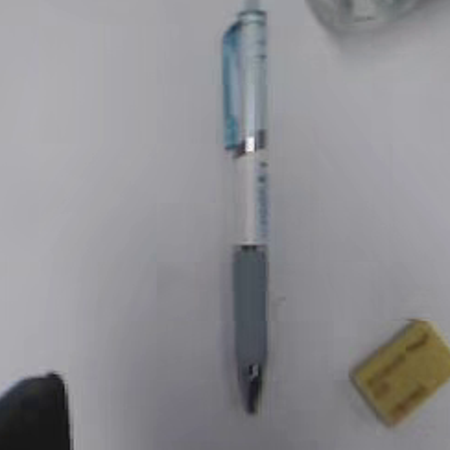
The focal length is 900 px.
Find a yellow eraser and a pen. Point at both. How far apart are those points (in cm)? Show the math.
Yellow eraser: at (415, 362), depth: about 30.5 cm
Pen: at (244, 47), depth: about 31.5 cm
Offset across the image: about 12.2 cm
Depth offset = 31.5 - 30.5 = 1.0 cm
Total distance = sqrt(offset across the image^2 + depth offset^2) = sqrt(12.2^2 + 1.0^2) = 12.2 cm
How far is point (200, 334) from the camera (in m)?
0.31
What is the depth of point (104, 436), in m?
0.30
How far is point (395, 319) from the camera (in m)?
0.32
